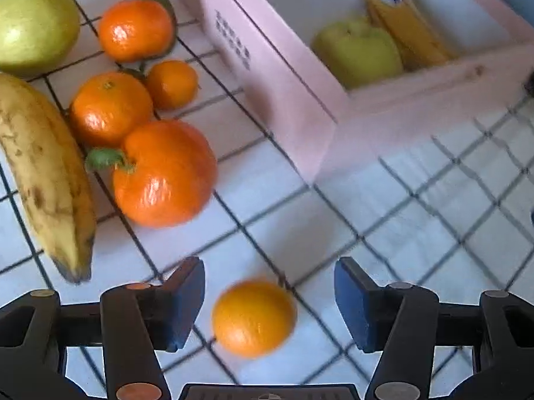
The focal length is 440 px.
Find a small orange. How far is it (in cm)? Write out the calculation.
Position in the image: (253, 317)
Endpoints: (219, 295), (287, 340)
Span in pixels = sqrt((287 - 219)^2 + (340 - 295)^2) = 82 px
Physical span ≈ 3.2 cm
Distance = focal length * physical span / span in pixels = 440 * 3.2 / 82 = 17.2 cm
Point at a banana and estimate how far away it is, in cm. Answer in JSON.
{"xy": [404, 20], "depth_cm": 29.6}
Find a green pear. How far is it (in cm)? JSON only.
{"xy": [357, 53], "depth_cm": 20.9}
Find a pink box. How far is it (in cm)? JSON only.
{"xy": [267, 67], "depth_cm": 23.2}
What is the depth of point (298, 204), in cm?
22.7
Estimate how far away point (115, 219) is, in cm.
20.4
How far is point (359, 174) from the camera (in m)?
0.245
